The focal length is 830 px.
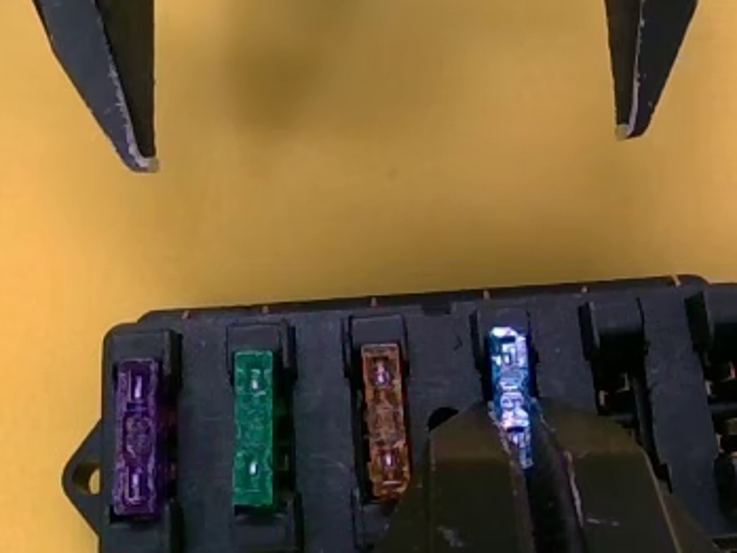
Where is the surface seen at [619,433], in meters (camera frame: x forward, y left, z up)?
(0.087, -0.027, -0.017)

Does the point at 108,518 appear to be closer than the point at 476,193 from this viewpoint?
Yes

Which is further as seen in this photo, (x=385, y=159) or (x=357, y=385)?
(x=385, y=159)

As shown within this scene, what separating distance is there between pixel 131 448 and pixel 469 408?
0.134 feet

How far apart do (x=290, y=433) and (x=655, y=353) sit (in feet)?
0.160

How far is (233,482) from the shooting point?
0.100m

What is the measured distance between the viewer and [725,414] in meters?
0.104

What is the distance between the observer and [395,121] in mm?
152

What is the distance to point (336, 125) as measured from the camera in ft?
0.500

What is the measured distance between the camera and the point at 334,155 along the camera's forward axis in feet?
0.492

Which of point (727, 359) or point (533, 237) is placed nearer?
point (727, 359)

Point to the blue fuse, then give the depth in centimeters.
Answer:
(509, 368), 10.5 centimeters

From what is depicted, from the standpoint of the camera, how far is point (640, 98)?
0.118m

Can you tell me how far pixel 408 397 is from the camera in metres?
0.106

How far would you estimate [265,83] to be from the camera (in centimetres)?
15.6

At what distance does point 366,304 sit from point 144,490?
0.043 meters

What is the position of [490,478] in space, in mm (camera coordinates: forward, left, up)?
(75, -11, -19)

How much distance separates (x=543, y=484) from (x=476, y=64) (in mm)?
95
